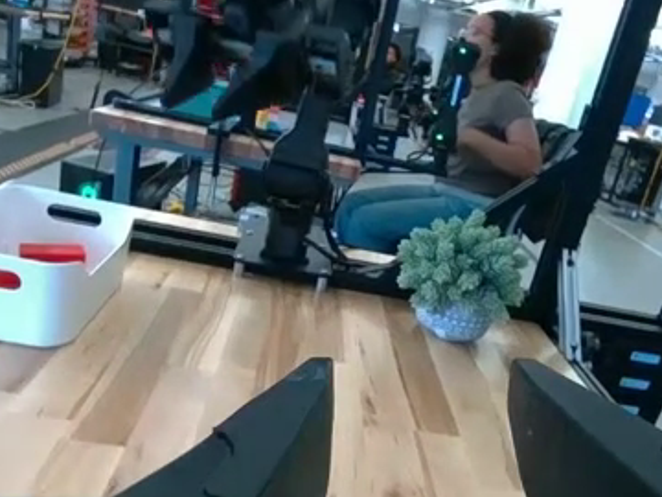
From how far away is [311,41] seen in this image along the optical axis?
463 mm

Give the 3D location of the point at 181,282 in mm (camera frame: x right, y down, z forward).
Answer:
(-175, 41, 718)

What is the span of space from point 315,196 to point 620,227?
4568mm

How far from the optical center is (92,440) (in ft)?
1.397

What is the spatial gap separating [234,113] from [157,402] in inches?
9.31

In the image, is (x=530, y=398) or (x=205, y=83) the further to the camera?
(x=205, y=83)

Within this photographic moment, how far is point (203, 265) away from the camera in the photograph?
783mm

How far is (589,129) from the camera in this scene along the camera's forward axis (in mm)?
739

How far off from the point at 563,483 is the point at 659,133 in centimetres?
523.3

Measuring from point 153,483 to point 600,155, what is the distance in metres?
0.788

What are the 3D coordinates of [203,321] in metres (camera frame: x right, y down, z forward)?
(-0.133, 0.077, 0.635)

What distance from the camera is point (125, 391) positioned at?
0.491 meters

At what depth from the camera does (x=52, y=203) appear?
680 mm

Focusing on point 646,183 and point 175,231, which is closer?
point 175,231

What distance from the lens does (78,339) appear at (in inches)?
21.74

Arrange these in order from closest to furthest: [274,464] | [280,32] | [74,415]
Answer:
[274,464]
[74,415]
[280,32]

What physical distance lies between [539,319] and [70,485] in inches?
24.86

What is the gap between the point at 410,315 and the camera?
0.755m

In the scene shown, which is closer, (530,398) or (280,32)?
(530,398)

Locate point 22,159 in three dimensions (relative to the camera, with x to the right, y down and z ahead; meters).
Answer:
(-1.912, -0.550, 3.898)

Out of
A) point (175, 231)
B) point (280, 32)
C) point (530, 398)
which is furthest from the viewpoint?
point (175, 231)

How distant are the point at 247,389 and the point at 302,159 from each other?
0.316 metres

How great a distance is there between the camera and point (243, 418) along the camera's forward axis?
0.079 metres
